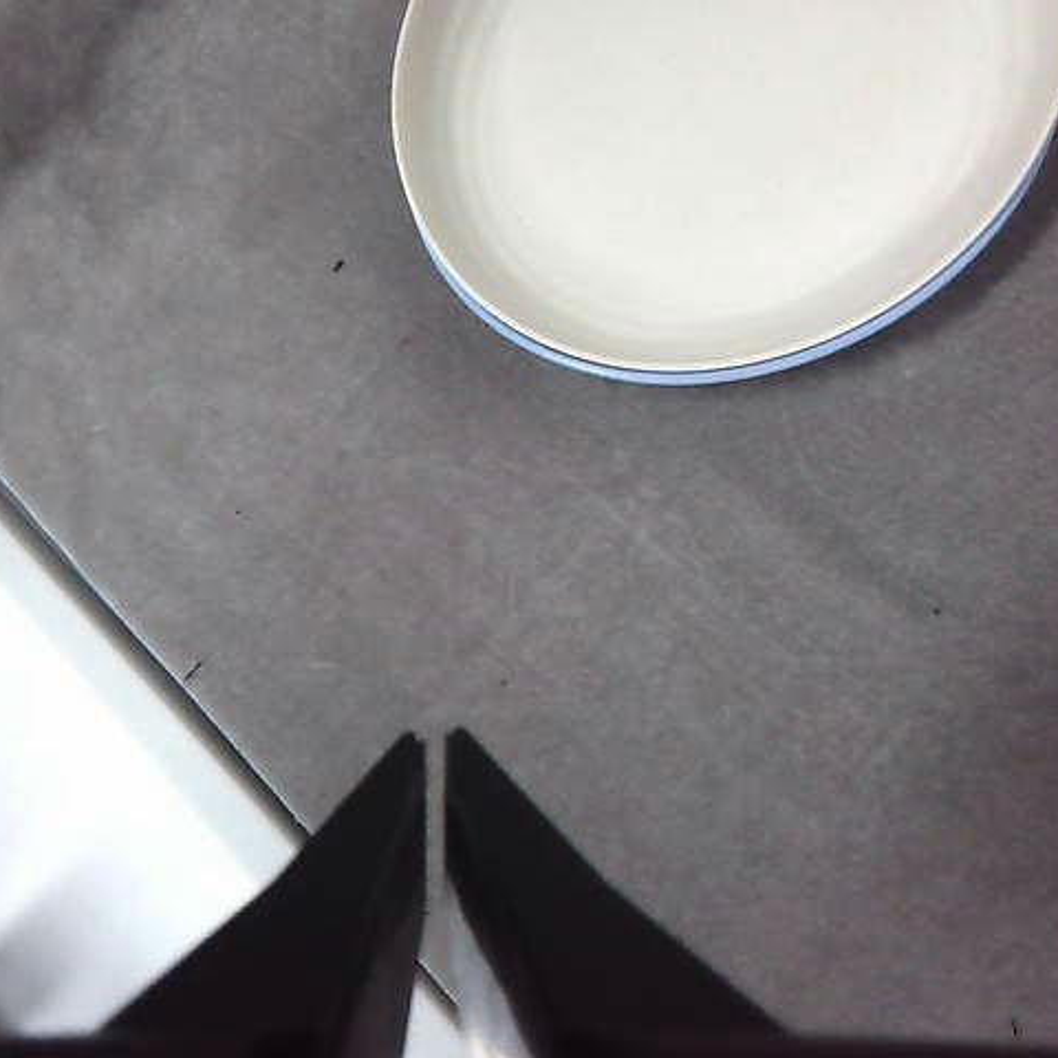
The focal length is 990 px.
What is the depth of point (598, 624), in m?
0.312
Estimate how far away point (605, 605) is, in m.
0.313
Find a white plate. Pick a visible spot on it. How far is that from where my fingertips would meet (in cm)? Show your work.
Where the fingertips would meet: pixel (437, 764), depth ≈ 12.3 cm
White plate: pixel (668, 188), depth ≈ 32.7 cm
Forward = object depth − fingertip depth = 32.7 − 12.3 = 20.4 cm
Right of the fingertips ≈ 7.7 cm
Down from the fingertips ≈ -14.1 cm
Total distance = √(forward² + right² + down²) = √(20.4² + 7.7² + (-14.1)²) = 26.0 cm
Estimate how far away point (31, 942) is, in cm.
34.9
